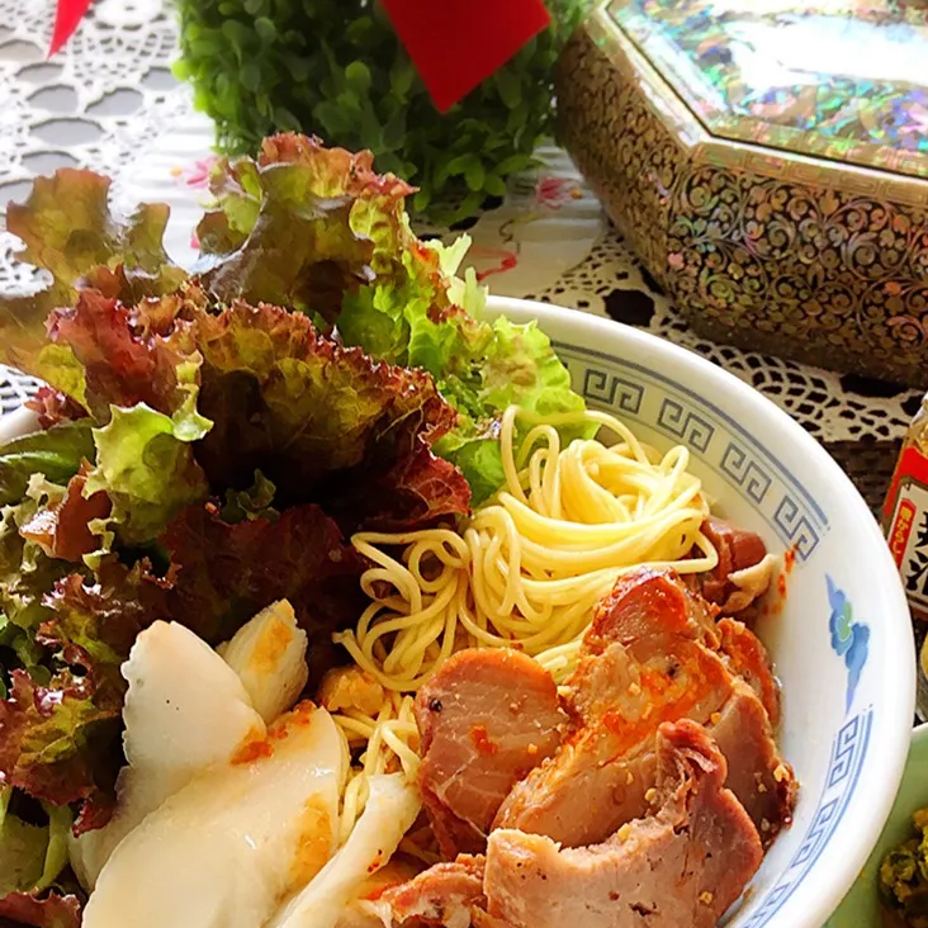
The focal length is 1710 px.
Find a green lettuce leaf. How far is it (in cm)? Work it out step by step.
Pixel: (378, 288)
Endpoints: (219, 164), (548, 417)
Size in the image = √((548 − 219)² + (417 − 164)²) = 415 px
Physical size ≈ 8.9 cm
Depth = focal length × physical size ÷ size in the image = 1710 × 8.9 ÷ 415 = 36.7 cm
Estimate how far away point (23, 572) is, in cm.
33.1
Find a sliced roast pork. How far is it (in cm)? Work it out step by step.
Pixel: (648, 694)
Endpoints: (521, 829), (742, 628)
Size in the image = √((742 − 521)² + (829 − 628)²) = 299 px
Physical size ≈ 5.9 cm
Depth = focal length × physical size ÷ size in the image = 1710 × 5.9 ÷ 299 = 33.7 cm
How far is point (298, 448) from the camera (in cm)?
34.3
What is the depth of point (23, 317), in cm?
35.9
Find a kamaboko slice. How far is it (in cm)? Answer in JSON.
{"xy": [207, 880], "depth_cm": 31.4}
